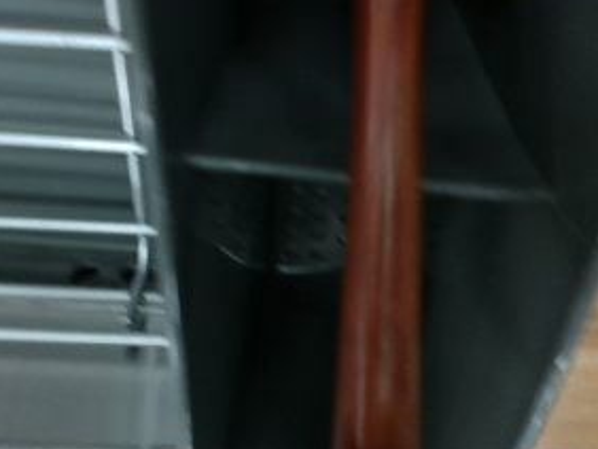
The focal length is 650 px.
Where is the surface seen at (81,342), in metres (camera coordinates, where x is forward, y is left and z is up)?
(0.194, 0.064, -0.035)

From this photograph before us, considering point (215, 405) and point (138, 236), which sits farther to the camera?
point (138, 236)

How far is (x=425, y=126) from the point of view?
0.313 ft

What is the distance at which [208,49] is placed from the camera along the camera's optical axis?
0.092 metres

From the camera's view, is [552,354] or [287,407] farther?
[287,407]

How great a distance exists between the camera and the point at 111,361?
193mm

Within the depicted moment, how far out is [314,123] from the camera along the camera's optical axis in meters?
0.093

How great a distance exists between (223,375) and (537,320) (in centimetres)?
7.5

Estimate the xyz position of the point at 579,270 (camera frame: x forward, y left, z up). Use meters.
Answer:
(0.080, -0.035, -0.006)

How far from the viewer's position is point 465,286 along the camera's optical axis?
125mm

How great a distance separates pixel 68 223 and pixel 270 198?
6.5cm

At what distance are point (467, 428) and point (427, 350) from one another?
0.091 feet

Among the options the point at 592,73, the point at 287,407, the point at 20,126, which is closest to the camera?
the point at 592,73

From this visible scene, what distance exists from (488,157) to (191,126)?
41 millimetres

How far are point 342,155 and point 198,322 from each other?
0.040m

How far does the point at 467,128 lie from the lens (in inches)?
3.76

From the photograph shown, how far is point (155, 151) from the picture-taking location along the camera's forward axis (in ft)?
0.235

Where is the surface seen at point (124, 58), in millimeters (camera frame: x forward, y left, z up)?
(181, 48, 46)

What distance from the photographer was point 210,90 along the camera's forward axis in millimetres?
95

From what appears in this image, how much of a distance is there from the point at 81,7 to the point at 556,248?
0.150 m

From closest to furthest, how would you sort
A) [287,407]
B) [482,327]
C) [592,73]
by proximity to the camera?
[592,73] → [482,327] → [287,407]

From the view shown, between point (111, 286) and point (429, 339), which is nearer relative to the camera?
point (429, 339)

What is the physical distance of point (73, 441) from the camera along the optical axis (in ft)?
0.555
